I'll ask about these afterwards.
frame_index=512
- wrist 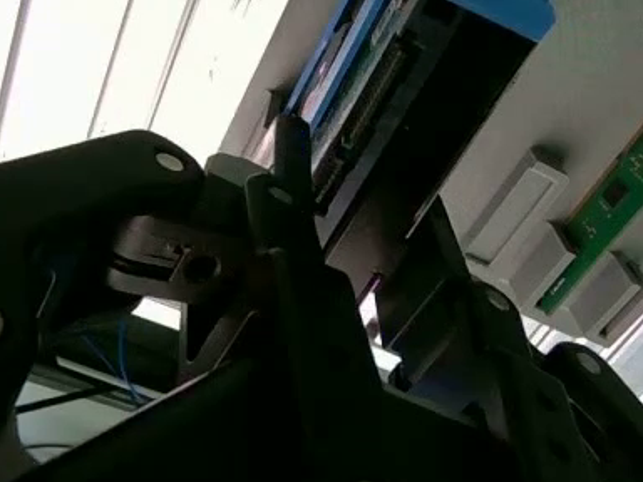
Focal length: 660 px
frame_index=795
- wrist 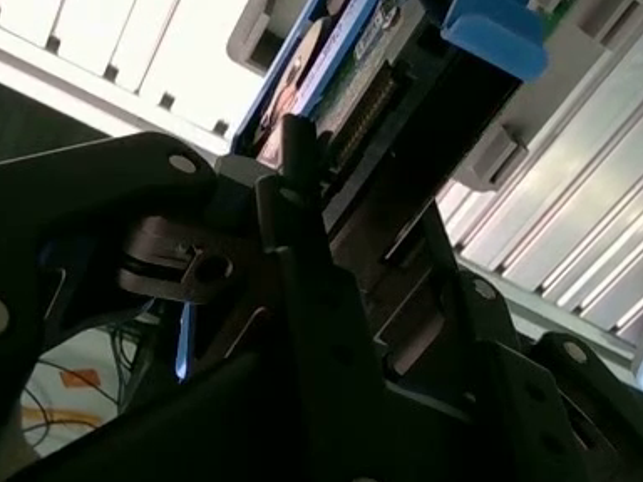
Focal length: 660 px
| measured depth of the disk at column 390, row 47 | 13.6 centimetres |
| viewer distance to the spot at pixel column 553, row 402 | 9.6 centimetres |
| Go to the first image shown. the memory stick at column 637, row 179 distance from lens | 27.3 centimetres |
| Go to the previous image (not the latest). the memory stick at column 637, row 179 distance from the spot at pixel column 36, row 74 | 25.4 centimetres |
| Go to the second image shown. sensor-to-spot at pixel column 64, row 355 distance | 146.4 centimetres |
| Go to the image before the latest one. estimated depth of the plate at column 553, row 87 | 26.9 centimetres |
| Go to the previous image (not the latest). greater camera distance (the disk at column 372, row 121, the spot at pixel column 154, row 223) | the disk at column 372, row 121 |
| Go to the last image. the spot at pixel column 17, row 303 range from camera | 7.2 centimetres |
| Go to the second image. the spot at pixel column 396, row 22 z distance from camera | 13.8 centimetres |
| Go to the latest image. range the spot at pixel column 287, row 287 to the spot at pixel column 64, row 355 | 150.6 centimetres |
